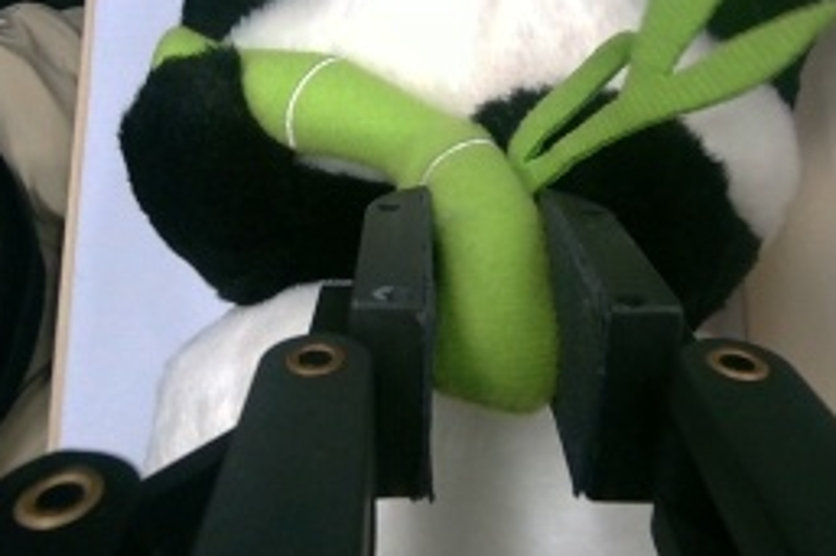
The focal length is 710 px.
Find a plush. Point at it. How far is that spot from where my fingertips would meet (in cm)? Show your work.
Where the fingertips would meet: at (468, 236), depth ≈ 11.2 cm
Plush: at (395, 53), depth ≈ 14.0 cm
Forward = object depth - fingertip depth = 14.0 - 11.2 = 2.8 cm
Right of the fingertips ≈ -1.2 cm
Down from the fingertips ≈ -3.5 cm
Straight-line distance = √(forward² + right² + down²) = √(2.8² + (-1.2)² + (-3.5)²) = 4.6 cm
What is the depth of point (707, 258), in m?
0.135
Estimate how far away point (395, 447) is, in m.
0.077
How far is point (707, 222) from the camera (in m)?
0.137
